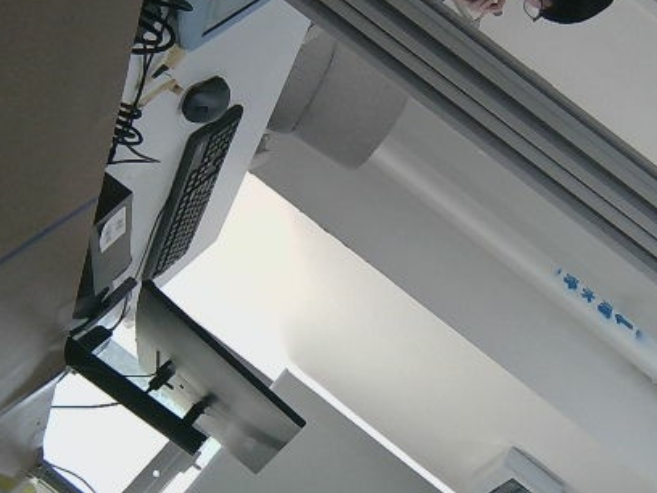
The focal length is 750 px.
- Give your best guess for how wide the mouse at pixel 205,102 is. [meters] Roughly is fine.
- 0.06 meters.
